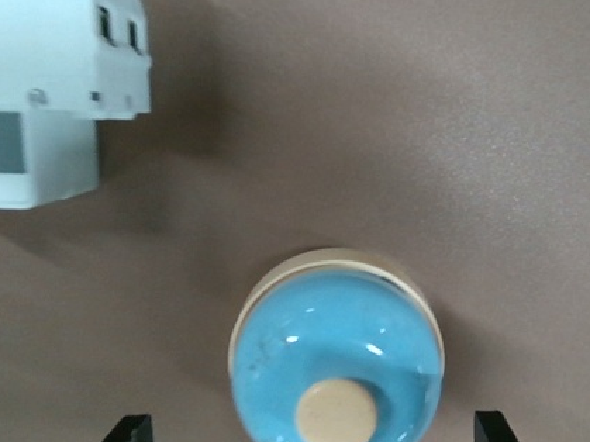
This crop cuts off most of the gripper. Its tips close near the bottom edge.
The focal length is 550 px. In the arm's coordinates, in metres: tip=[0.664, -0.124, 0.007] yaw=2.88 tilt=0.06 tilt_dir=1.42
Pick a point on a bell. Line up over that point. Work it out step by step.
Bell: at (335, 383)
Where the gripper would land: (313, 422)
Offset right in the image ≈ 0.007 m
Offset up in the image ≈ 0.026 m
Image right, in the arm's axes = (cos(yaw), sin(yaw)) = (cos(2.88), sin(2.88)) = (-0.966, 0.259)
Image up, in the arm's axes = (-sin(yaw), cos(yaw)) = (-0.259, -0.966)
Move = offset right × image right + offset up × image up = 0.007 × (-0.966, 0.259) + 0.026 × (-0.259, -0.966) = (-0.013, -0.023) m
New position = tip + move = (0.664, -0.124) + (-0.013, -0.023) = (0.651, -0.147) m
Length of the move = √((-0.013)² + (-0.023)²) = 0.026 m
Already lined up (within 0.02 m)? 0.026 ≥ 0.02, so no
